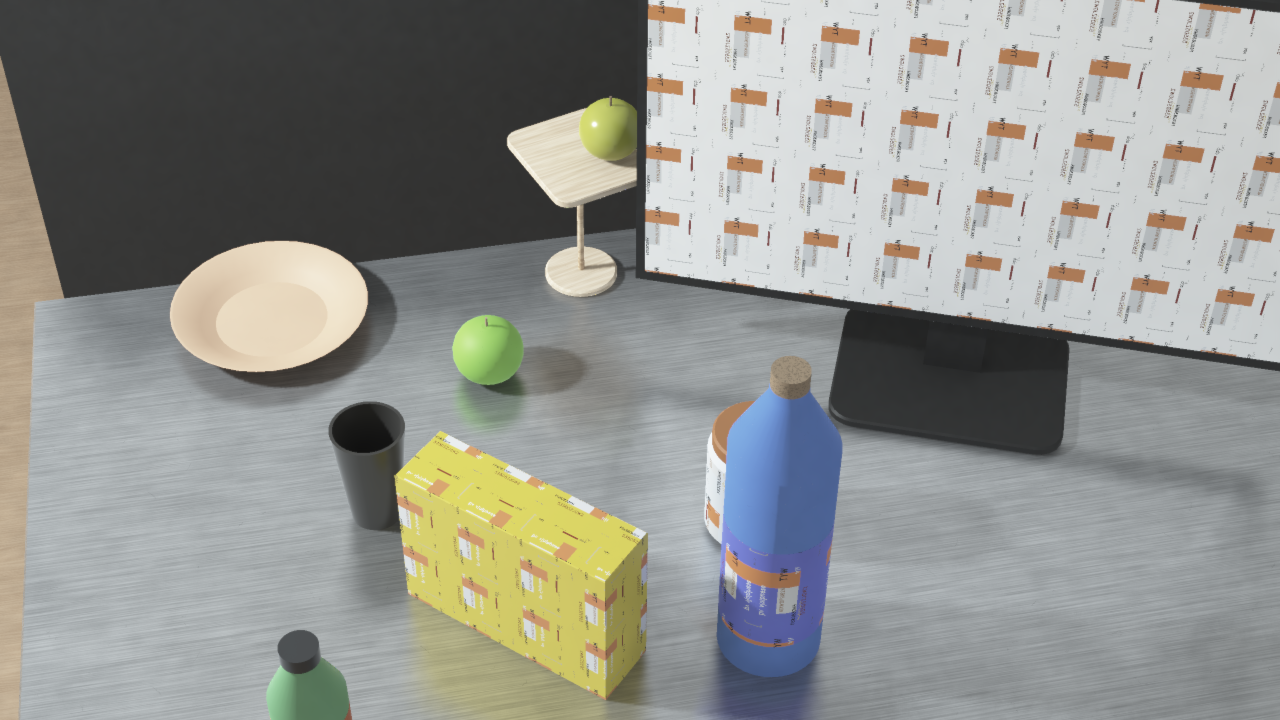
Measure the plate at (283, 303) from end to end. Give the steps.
Real size ≈ 19.0 cm
Edges: (171, 322), (366, 290)
Apparent size = sqrt((366 - 171)^2 + (322 - 290)^2) = 198 px
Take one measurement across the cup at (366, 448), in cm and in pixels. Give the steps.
Real size ≈ 11.5 cm
Edges: (366, 401), (366, 528)
Apparent size = 528 - 401 = 127 px
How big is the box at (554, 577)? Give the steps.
Real size ≈ 23.0 cm
Edges: (397, 493), (645, 626)
Apparent size = sqrt((645 - 397)^2 + (626 - 493)^2) = 281 px
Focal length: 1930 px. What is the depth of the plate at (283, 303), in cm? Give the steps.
Distance = focal length * real size / apparent size = 1930 * 19.0 / 198 = 185.2 cm
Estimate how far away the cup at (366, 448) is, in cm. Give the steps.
Distance = focal length * real size / apparent size = 1930 * 11.5 / 127 = 174.8 cm
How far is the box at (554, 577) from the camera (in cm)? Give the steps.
Distance = focal length * real size / apparent size = 1930 * 23.0 / 281 = 158.0 cm
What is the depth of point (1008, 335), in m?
1.890
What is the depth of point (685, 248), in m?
1.809
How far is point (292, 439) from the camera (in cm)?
179.3
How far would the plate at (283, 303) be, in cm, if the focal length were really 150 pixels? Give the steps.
Distance = focal length * real size / apparent size = 150 * 19.0 / 198 = 14.4 cm
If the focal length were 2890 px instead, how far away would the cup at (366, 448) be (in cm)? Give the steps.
Distance = focal length * real size / apparent size = 2890 * 11.5 / 127 = 261.7 cm
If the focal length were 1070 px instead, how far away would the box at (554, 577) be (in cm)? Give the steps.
Distance = focal length * real size / apparent size = 1070 * 23.0 / 281 = 87.6 cm
